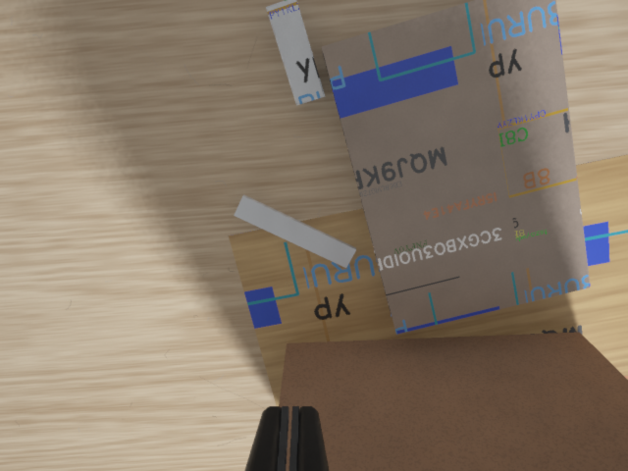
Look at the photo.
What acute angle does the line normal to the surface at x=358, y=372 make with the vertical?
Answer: Approximately 90°.
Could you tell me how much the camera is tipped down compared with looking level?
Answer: Approximately 72°.
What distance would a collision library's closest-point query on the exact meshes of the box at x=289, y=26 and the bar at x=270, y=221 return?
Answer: Approximately 6 centimetres.
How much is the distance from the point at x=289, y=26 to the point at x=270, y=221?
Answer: Approximately 11 centimetres.
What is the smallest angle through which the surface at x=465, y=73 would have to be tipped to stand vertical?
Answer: Approximately 90°.
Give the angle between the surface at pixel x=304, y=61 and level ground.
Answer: Approximately 0°.
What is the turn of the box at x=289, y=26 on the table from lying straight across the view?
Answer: Approximately 73°.
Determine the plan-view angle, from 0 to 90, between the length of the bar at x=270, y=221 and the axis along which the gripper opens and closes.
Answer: Approximately 26°.
